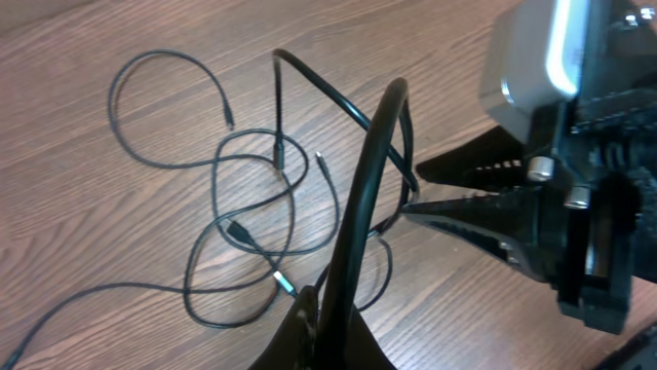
point (601, 214) vs point (111, 98) farther	Point (111, 98)
point (249, 123) camera range	43.9 centimetres
measured distance point (249, 123) to point (601, 214)	38.8 centimetres
point (26, 62) depth estimate	41.6 centimetres
point (415, 259) camera depth	43.9 centimetres
